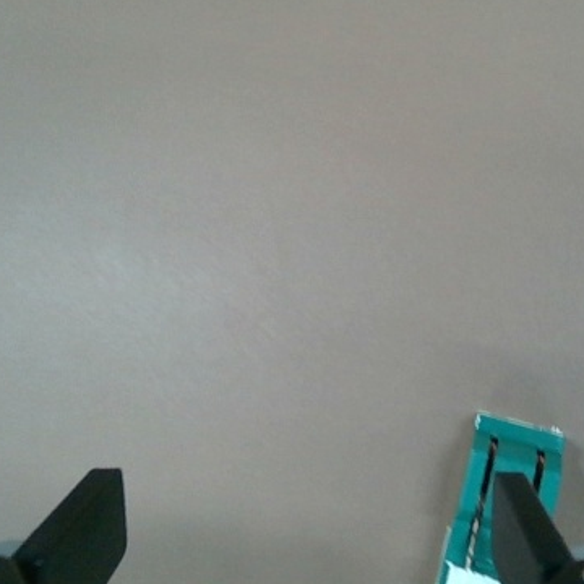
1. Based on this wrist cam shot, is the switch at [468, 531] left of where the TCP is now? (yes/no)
no
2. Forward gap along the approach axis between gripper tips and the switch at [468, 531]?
5 inches
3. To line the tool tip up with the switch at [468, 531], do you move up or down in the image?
down
